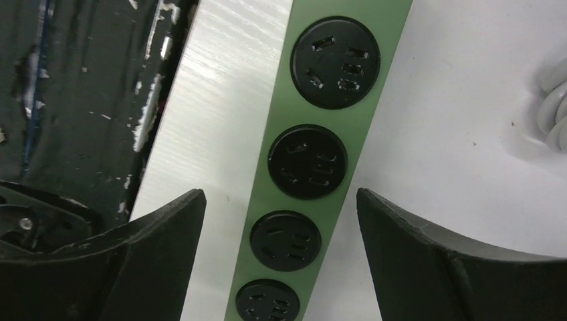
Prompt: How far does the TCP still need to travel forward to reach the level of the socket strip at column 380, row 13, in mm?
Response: ~33 mm

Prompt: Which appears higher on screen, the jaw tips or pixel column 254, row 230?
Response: the jaw tips

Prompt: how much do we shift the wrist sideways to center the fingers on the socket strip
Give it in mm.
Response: right: 40 mm

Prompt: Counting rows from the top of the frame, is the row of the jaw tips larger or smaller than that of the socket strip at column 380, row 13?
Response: larger

